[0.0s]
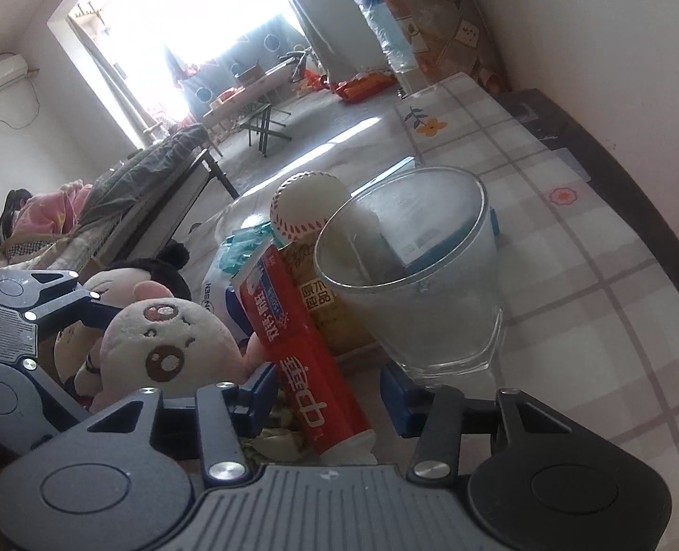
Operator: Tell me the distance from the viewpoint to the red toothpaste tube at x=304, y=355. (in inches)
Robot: Relative to the camera, the red toothpaste tube at x=304, y=355 sits at a depth of 6.0 in.
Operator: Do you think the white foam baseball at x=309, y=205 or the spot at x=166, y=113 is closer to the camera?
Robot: From the camera's viewpoint, the closer of the white foam baseball at x=309, y=205 and the spot at x=166, y=113 is the white foam baseball at x=309, y=205.
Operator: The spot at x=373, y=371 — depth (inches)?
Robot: The depth of the spot at x=373, y=371 is 6.9 in.
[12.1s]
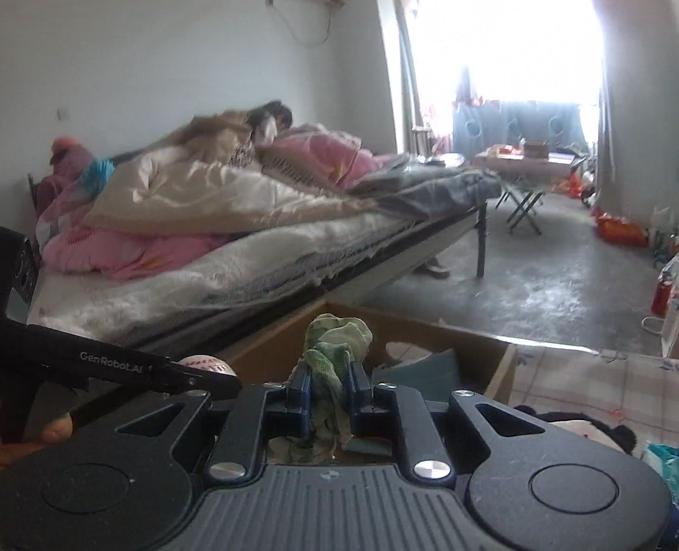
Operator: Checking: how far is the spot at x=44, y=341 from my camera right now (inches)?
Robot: The spot at x=44, y=341 appears at a camera distance of 5.0 in.
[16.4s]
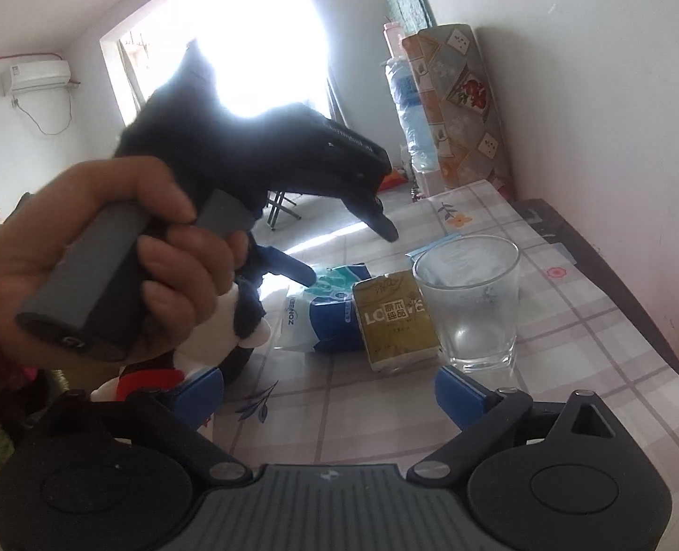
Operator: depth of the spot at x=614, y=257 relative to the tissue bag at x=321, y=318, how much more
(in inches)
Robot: Seen from the camera, the spot at x=614, y=257 lies further off than the tissue bag at x=321, y=318 by about 6.0 in.
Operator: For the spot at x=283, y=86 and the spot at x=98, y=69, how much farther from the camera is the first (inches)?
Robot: Relative to the camera, the spot at x=283, y=86 is deeper than the spot at x=98, y=69 by 40.8 in.
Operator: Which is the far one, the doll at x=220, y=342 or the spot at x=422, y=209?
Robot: Out of the doll at x=220, y=342 and the spot at x=422, y=209, the one further from the camera is the spot at x=422, y=209.
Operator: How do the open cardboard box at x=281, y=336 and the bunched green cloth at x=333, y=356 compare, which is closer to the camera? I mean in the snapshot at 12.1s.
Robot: Comparing the open cardboard box at x=281, y=336 with the bunched green cloth at x=333, y=356, the nearer to the camera is the bunched green cloth.
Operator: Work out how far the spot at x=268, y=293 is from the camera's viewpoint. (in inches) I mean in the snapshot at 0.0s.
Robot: The camera sees the spot at x=268, y=293 at a depth of 7.1 in.
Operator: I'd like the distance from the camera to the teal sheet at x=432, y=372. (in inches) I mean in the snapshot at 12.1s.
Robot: Measured from the camera, the teal sheet at x=432, y=372 is 15.5 in away.
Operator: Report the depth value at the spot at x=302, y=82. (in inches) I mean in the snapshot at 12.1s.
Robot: The distance between the lens and the spot at x=302, y=82 is 108.8 in.
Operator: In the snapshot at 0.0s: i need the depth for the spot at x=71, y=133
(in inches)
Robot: From the lens, the spot at x=71, y=133 is about 95.2 in away.
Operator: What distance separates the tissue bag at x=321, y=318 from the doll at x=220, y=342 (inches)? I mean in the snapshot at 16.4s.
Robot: The distance from the tissue bag at x=321, y=318 to the doll at x=220, y=342 is 3.4 in.
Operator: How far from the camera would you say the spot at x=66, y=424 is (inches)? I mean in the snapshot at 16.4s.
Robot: The estimated depth of the spot at x=66, y=424 from the camera is 2.4 in.
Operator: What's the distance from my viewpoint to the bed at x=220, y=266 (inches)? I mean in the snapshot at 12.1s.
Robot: The camera sees the bed at x=220, y=266 at a depth of 24.7 in.
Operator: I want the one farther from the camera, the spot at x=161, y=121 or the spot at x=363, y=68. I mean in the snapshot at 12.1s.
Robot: Of the two, the spot at x=161, y=121 and the spot at x=363, y=68, the farther is the spot at x=363, y=68.
